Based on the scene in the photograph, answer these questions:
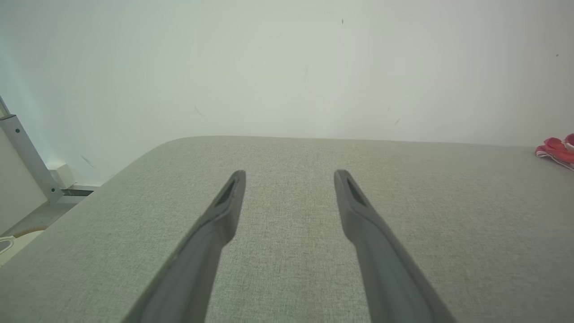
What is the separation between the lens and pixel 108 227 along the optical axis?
0.263 meters

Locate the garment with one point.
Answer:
(558, 150)

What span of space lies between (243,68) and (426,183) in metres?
0.513

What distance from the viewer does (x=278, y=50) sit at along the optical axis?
559 mm

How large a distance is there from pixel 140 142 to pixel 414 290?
84.0cm

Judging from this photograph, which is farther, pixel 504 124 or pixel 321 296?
pixel 504 124

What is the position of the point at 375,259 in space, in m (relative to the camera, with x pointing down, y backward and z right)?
(0.028, -0.069, 0.028)

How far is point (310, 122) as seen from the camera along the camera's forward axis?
0.640m

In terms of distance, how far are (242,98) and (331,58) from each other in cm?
26.4

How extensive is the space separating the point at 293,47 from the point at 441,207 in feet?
1.616

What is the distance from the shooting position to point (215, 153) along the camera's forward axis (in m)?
0.422

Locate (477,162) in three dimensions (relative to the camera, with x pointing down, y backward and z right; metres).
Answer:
(-0.016, -0.382, 0.344)

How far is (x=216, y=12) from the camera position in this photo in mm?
528

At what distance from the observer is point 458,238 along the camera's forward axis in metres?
0.235

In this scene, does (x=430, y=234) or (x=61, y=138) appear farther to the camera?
(x=61, y=138)

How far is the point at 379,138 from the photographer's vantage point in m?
0.651

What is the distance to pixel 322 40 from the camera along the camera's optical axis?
54.2cm

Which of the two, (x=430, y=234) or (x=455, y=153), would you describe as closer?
(x=430, y=234)
